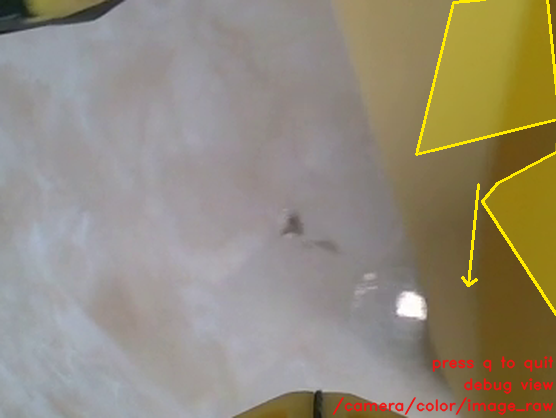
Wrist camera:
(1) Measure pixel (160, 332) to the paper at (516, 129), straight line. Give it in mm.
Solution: 106 millimeters
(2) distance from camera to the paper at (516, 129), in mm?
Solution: 78 millimeters
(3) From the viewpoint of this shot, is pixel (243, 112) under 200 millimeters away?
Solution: yes
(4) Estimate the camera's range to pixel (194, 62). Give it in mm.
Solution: 118 millimeters
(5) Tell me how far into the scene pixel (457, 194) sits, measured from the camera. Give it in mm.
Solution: 87 millimeters
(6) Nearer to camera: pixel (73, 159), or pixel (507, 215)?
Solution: pixel (507, 215)
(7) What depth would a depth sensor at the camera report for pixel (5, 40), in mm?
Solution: 167 millimeters
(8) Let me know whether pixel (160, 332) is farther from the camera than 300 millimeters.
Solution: no
